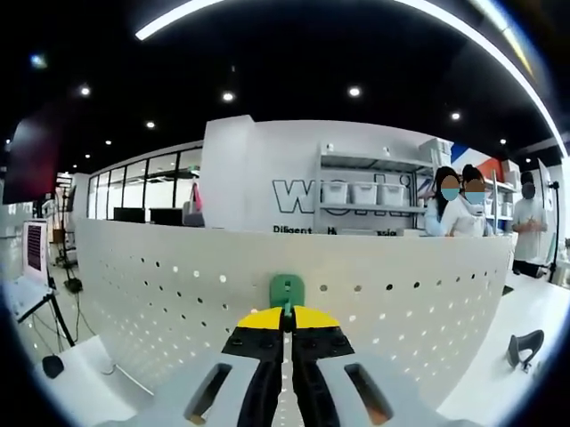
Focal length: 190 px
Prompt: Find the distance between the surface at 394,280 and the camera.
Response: The surface at 394,280 sits about 0.121 meters away.

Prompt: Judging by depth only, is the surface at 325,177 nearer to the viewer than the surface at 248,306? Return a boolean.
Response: false

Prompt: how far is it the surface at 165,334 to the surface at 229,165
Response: Straight line: 2.517 meters.

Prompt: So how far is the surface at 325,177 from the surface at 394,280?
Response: About 2.485 meters, straight-line.

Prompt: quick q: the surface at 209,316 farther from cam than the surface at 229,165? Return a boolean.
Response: false

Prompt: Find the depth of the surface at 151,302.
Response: It's roughly 0.153 meters from the lens.

